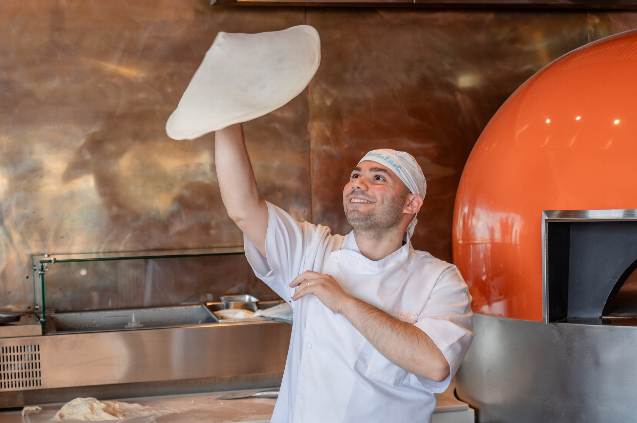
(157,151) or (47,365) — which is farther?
(157,151)

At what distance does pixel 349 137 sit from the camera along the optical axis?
9.98ft

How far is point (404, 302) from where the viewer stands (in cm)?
158

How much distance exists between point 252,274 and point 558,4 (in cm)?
216

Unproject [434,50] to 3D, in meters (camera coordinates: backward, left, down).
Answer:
(-3.15, -0.65, -0.90)

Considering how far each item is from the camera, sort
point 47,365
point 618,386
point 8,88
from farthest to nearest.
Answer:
point 8,88, point 47,365, point 618,386

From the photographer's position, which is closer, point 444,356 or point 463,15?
point 444,356

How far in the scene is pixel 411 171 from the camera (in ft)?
5.59

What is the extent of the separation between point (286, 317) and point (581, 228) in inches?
48.2

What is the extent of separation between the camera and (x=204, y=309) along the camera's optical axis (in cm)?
269

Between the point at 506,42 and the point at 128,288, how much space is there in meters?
2.45

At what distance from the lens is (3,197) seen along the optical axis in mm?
2648

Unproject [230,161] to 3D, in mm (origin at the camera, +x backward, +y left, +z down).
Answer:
(-1419, 220, -126)

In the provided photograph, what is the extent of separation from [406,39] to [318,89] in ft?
1.89

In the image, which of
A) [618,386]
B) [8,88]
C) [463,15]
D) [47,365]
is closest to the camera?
[618,386]

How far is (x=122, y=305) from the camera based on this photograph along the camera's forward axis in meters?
2.71

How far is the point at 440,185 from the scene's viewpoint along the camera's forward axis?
316cm

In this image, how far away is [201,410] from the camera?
2.31 meters

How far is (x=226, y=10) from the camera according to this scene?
2.90 metres

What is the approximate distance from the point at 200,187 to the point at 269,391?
1.07m

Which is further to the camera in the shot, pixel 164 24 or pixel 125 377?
pixel 164 24

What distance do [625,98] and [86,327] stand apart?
7.70 ft

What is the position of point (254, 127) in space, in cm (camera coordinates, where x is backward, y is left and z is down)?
(-295, 33, -44)
